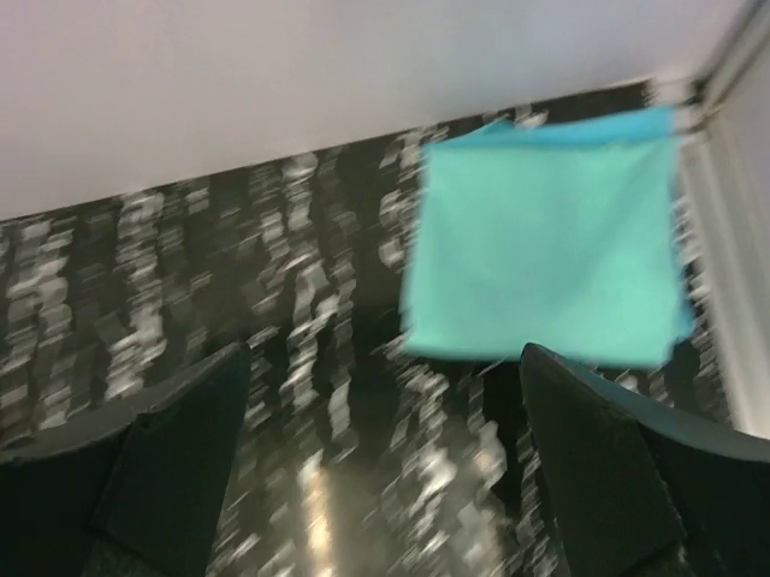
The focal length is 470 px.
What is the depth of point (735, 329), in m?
0.402
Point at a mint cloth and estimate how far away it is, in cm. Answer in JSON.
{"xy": [544, 241], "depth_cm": 42.8}
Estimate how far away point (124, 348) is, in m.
0.538
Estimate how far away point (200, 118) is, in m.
0.457
